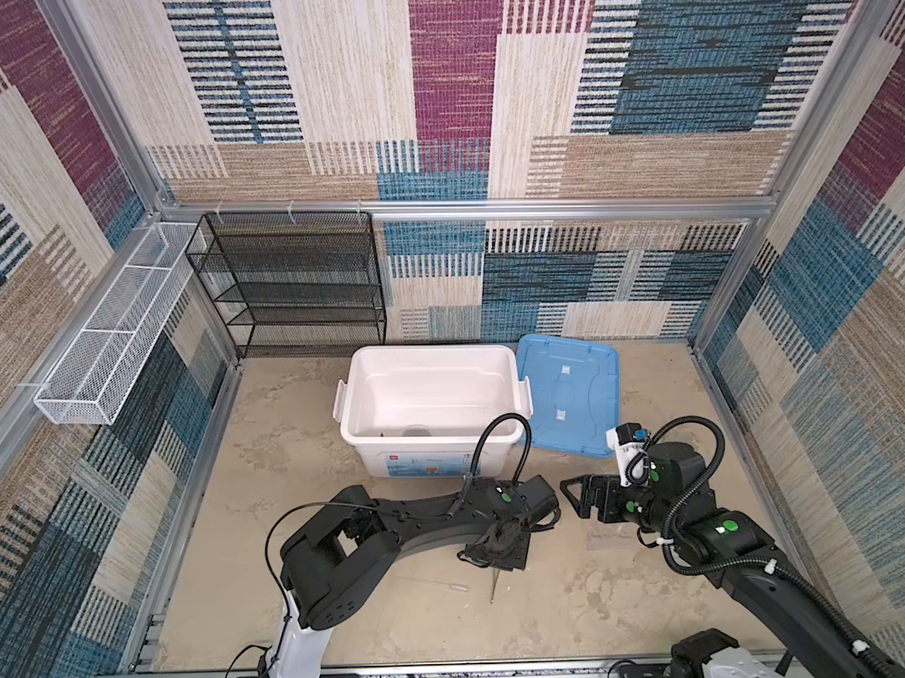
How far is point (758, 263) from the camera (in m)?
1.050
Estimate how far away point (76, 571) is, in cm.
73.6
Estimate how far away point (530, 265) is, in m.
1.113
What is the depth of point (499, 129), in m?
0.870
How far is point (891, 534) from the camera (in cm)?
74.1
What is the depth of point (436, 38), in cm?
75.8
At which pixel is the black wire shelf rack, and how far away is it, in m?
(277, 281), 1.122 m
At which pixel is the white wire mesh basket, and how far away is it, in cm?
(93, 383), 71.5 cm
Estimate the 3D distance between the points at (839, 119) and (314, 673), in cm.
120.3
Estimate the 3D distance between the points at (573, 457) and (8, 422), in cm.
91.7
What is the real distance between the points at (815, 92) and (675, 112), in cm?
23.5
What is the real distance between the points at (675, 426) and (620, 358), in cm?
54.5
